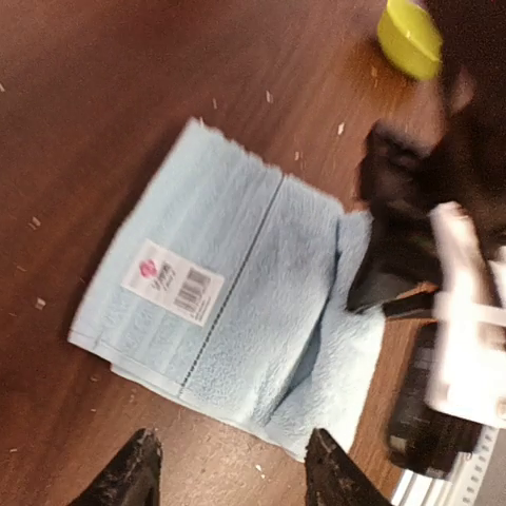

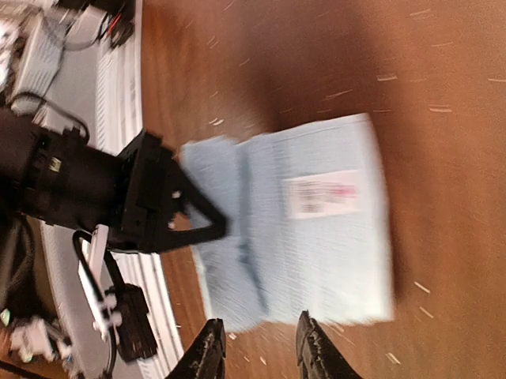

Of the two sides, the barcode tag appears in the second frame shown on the right.
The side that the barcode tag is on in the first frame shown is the left.
